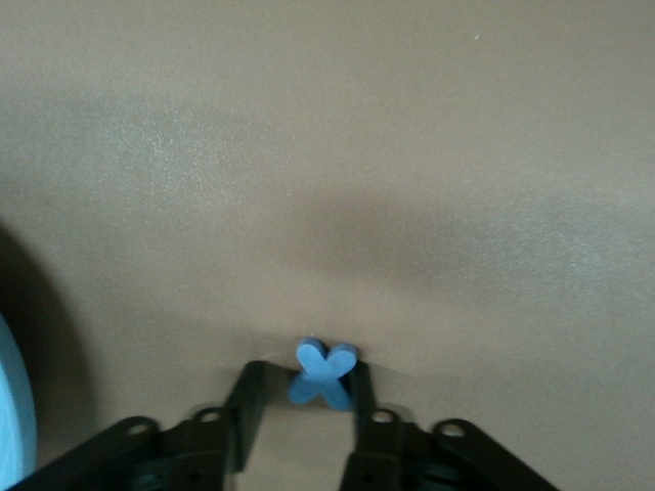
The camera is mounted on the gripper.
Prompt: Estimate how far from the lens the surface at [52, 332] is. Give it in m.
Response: 0.152 m

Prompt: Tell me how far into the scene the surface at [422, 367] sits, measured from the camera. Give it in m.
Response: 0.153 m

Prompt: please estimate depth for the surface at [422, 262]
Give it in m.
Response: 0.148 m

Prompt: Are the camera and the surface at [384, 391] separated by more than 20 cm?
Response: No

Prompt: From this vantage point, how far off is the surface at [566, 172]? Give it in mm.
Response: 143 mm

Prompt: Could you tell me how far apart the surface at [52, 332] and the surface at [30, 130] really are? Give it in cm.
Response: 7.6 cm

